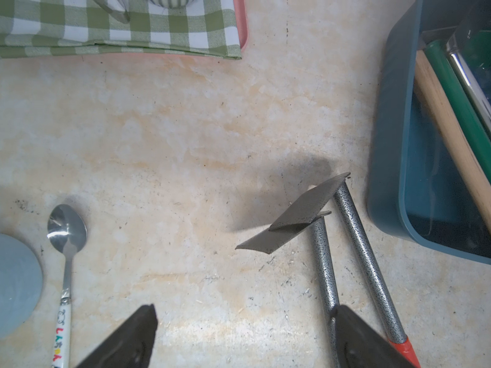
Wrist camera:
Calculate the gripper-frame translation, excluding approach, that aligns the gripper with the grey shaft seen at (389,317). [cm]

20.2 cm to the right / 17.2 cm down

